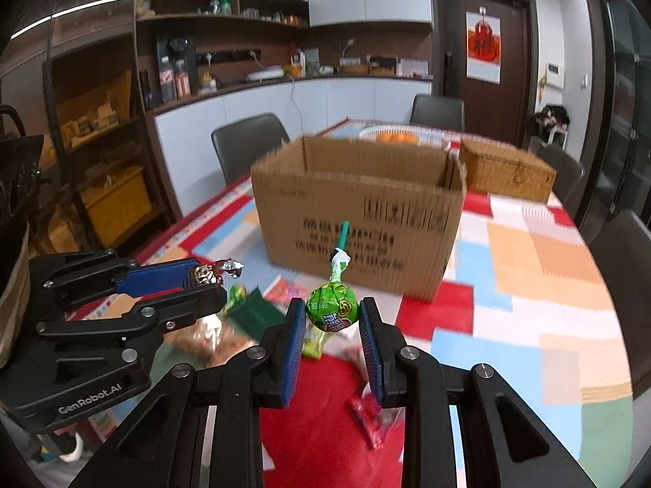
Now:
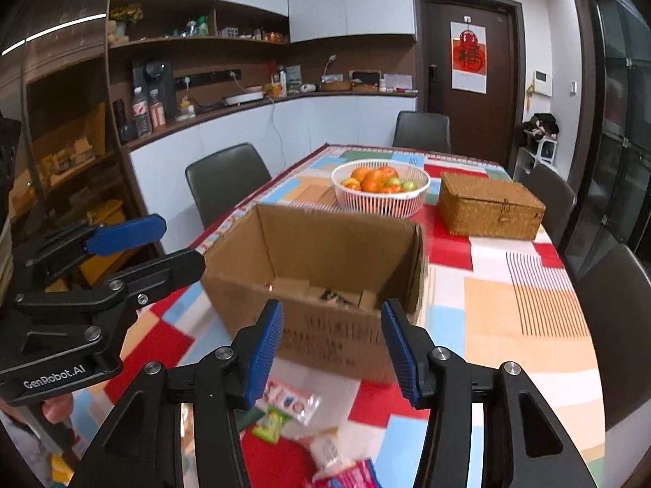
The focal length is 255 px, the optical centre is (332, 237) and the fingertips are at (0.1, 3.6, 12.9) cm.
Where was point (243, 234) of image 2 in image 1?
[288, 157]
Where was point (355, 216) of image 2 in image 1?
[394, 146]
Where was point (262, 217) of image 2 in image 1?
[307, 147]
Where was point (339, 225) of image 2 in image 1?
[379, 152]
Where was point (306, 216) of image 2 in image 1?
[350, 145]
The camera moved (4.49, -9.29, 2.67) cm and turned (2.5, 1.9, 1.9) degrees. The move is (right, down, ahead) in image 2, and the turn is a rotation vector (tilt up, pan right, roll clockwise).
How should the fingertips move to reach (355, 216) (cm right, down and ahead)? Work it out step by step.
Same point in image 1: (394, 146)
Lens distortion: too large to triangulate
Depth ≈ 31.6 cm
Right of the camera = (x − centre x) × depth / focal length = (355 − 332) × 31.6 / 255 = 2.9 cm
Down from the camera = (y − centre y) × depth / focal length = (216 − 237) × 31.6 / 255 = -2.6 cm
Offset = (right, down, depth) − fingertips = (2.9, -2.6, 31.6) − (0.1, 3.6, 12.9) = (2.8, -6.2, 18.7) cm
Between the fingers? no
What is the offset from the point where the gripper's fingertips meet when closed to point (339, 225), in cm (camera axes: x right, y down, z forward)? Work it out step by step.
Same point in image 1: (379, 152)
Lens distortion: too large to triangulate
Depth ≈ 32.8 cm
Right of the camera = (x − centre x) × depth / focal length = (339 − 332) × 32.8 / 255 = 0.9 cm
Down from the camera = (y − centre y) × depth / focal length = (225 − 237) × 32.8 / 255 = -1.5 cm
Offset = (right, down, depth) − fingertips = (0.9, -1.5, 32.8) − (0.1, 3.6, 12.9) = (0.8, -5.1, 19.9) cm
Between the fingers? no
